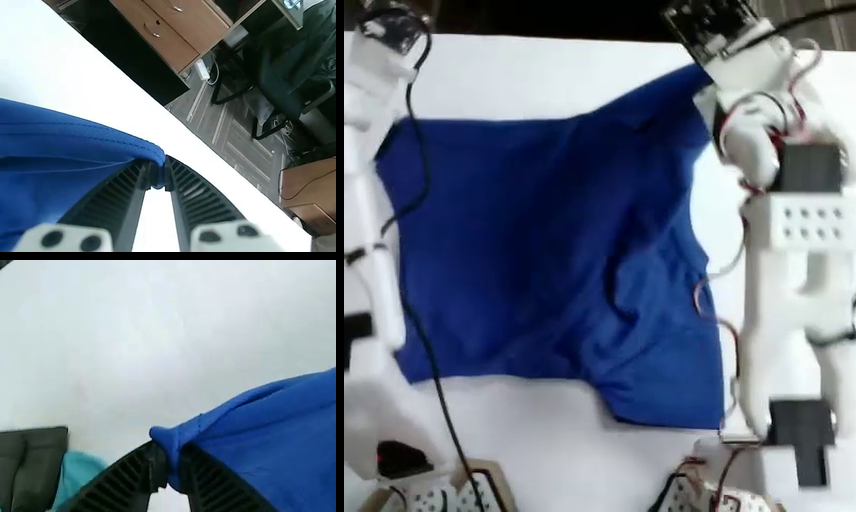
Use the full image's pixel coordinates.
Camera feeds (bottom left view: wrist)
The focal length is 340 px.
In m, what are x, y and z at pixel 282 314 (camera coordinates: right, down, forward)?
(0.088, -0.054, 0.257)

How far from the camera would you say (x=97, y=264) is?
33.5 cm

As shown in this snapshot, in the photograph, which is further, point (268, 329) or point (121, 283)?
point (121, 283)

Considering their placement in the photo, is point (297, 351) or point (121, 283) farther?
point (121, 283)

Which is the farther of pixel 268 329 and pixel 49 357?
pixel 49 357

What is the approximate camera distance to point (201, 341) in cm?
28.1

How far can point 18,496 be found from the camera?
302 mm

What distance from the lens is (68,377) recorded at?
1.096 ft

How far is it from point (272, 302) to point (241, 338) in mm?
36

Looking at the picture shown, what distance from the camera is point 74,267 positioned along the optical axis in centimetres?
34.6

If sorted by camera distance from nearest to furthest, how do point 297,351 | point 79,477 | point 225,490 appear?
1. point 225,490
2. point 297,351
3. point 79,477

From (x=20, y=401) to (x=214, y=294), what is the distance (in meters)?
0.22

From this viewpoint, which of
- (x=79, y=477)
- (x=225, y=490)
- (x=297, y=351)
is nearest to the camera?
(x=225, y=490)

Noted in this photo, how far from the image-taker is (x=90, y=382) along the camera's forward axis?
0.32m

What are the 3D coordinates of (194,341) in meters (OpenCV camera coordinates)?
(0.023, -0.038, 0.284)

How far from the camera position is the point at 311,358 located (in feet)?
0.80

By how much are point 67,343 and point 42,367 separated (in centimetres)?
3.7

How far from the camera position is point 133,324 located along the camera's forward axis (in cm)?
31.0

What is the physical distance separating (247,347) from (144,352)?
9.2cm

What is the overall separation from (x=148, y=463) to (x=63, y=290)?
0.28 meters

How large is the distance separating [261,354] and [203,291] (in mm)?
74

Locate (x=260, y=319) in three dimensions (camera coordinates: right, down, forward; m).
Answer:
(0.072, -0.052, 0.264)

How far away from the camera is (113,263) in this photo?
0.33 metres
